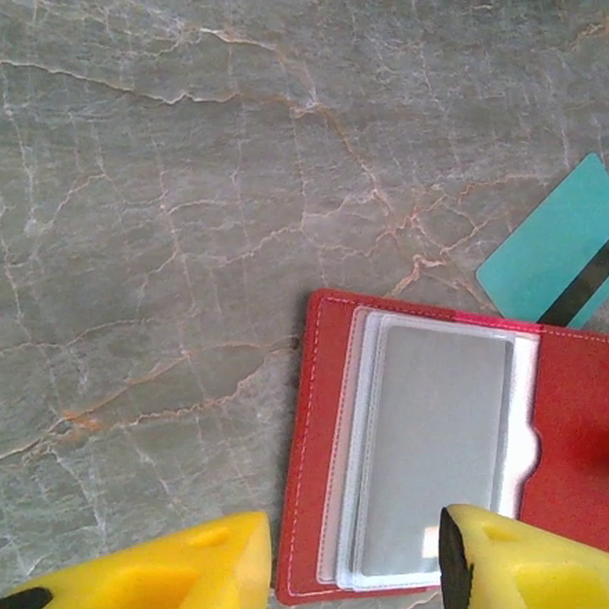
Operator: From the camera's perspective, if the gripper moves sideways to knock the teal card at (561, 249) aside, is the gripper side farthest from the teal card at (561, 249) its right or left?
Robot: left
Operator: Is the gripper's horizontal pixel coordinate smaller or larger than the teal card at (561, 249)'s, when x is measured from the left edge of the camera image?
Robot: smaller
